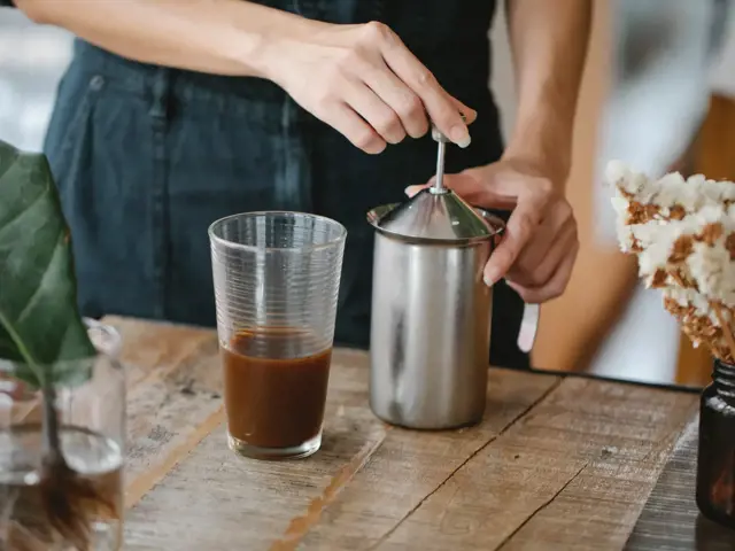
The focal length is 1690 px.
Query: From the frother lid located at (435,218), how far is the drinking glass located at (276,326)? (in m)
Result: 0.12 m
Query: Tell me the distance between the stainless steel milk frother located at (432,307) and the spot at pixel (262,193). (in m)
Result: 0.32 m
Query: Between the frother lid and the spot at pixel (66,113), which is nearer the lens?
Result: The frother lid
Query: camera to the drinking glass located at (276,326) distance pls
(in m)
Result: 1.05 m
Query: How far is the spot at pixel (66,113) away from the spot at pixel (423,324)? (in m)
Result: 0.46 m
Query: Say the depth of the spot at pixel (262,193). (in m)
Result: 1.35 m
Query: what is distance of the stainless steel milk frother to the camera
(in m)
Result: 1.07 m
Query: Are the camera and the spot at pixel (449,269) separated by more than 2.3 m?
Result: No
